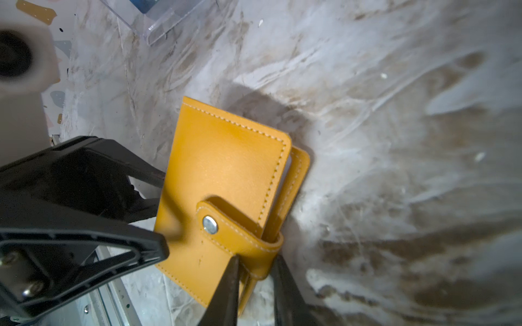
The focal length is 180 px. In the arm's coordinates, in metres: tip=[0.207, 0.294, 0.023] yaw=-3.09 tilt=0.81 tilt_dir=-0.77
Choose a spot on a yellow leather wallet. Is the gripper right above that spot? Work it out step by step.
Yellow leather wallet: pixel (231, 163)
Going straight down, the gripper lands at: (255, 265)
Gap right in the picture: about -0.004 m
Gap up in the picture: about 0.048 m
Picture right, in the arm's axes = (cos(yaw), sin(yaw)) = (cos(-3.09), sin(-3.09)) = (-0.999, -0.052)
Picture up, in the arm's axes = (-sin(yaw), cos(yaw)) = (0.052, -0.999)
Move = gap right * picture right + gap up * picture up = -0.004 * (-0.999, -0.052) + 0.048 * (0.052, -0.999) = (0.006, -0.048) m
Goal = tip + move = (0.207, 0.294) + (0.006, -0.048) = (0.213, 0.246) m
Length of the move = sqrt(0.006^2 + (-0.048)^2) = 0.048 m
Lined up (within 0.02 m)? 0.048 >= 0.02, so no
